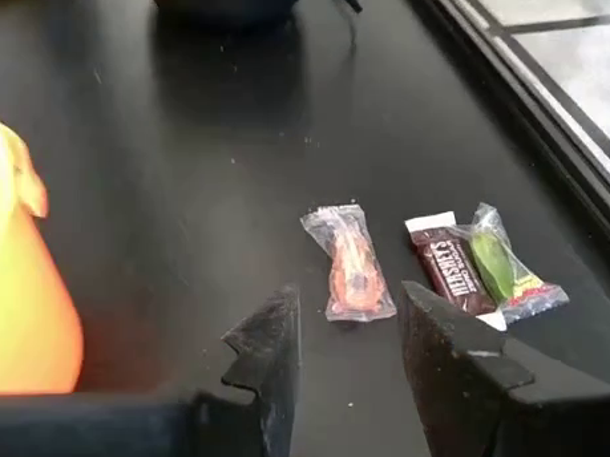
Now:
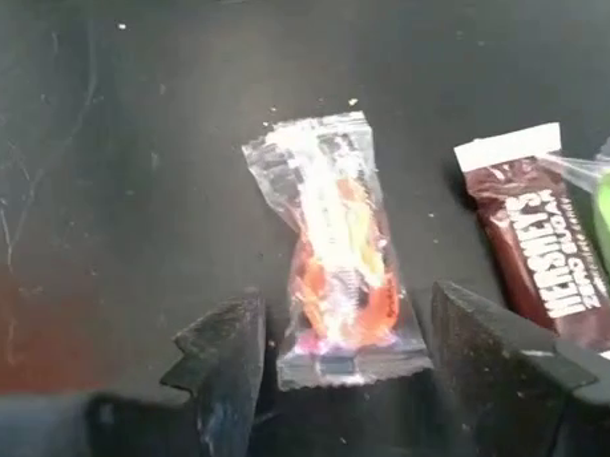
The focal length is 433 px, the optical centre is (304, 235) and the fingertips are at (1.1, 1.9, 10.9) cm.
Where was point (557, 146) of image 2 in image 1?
[453, 222]
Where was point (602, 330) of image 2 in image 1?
[479, 300]
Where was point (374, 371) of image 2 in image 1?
[372, 316]
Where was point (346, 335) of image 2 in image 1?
[357, 303]
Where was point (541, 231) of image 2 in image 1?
[447, 258]
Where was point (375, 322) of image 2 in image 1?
[371, 298]
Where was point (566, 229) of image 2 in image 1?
[459, 257]
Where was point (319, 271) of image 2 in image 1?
[343, 275]
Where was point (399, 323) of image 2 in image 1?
[383, 298]
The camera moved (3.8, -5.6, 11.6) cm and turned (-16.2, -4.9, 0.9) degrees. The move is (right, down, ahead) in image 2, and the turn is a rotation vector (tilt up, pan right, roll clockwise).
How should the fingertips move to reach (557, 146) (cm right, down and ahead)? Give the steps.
Same point in image 1: (453, 222)
Lens distortion: small
Without the rotation = (453, 222) rotated by (16.2, 4.9, -0.9) degrees = (504, 89)
Shift in y = 89 - 146 = -57 px
Pixels from centre = 89 - 235 = -146 px
Depth = (focal length · move down - pixels from centre · move ahead) / shift = (433 · (-5.6) - (-146) · 11.6) / (-57) = (-2424.8 - (-1693.6)) / (-57) = -731.2 / (-57) = 12.8 cm
Right of the camera = (x - centre x) · depth / focal length = (557 - 304) · 12.8 / 433 = 7.5 cm
Down from the camera = (y - centre y) · depth / focal length = (146 - 235) · 12.8 / 433 = -2.6 cm
Offset = (right, down, depth) - fingertips = (7.5, -2.6, 12.8) - (1.1, 1.9, 10.9) = (6.4, -4.5, 1.9) cm
Between the fingers? no
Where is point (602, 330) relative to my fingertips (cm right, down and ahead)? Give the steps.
Same point in image 1: (479, 300)
Lens distortion: small
Without the rotation = (479, 300) rotated by (16.2, 4.9, -0.9) degrees = (524, 174)
Shift in y = 174 - 330 = -156 px
Pixels from centre = 174 - 235 = -61 px
Depth = (focal length · move down - pixels from centre · move ahead) / shift = (433 · (-5.6) - (-61) · 11.6) / (-156) = (-2424.8 - (-707.6)) / (-156) = -1717.2 / (-156) = 11.0 cm
Right of the camera = (x - centre x) · depth / focal length = (602 - 304) · 11.0 / 433 = 7.6 cm
Down from the camera = (y - centre y) · depth / focal length = (330 - 235) · 11.0 / 433 = 2.4 cm
Offset = (right, down, depth) - fingertips = (7.6, 2.4, 11.0) - (1.1, 1.9, 10.9) = (6.5, 0.5, 0.1) cm
Between the fingers? no
